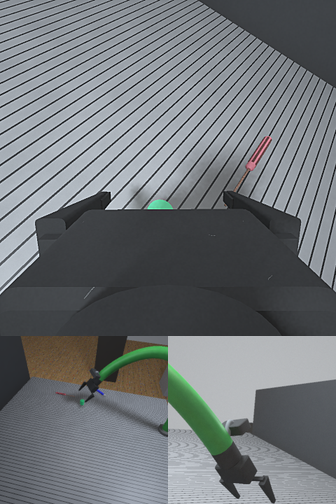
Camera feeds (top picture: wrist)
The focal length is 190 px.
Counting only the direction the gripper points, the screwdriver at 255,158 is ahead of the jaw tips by 4.7 inches.
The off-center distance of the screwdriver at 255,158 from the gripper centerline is 5.0 inches right.
